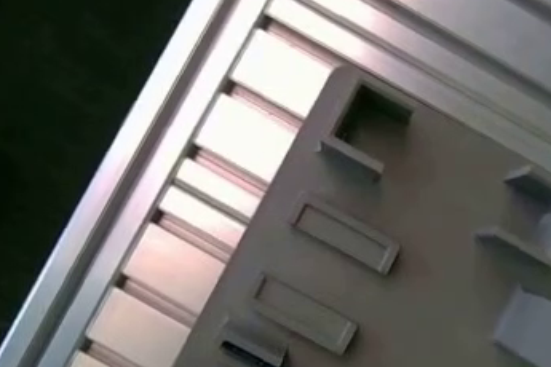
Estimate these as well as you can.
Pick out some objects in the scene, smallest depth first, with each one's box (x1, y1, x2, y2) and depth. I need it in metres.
1. gray plastic block: [291, 195, 399, 274]; 0.326 m
2. gray plastic block: [319, 89, 412, 182]; 0.335 m

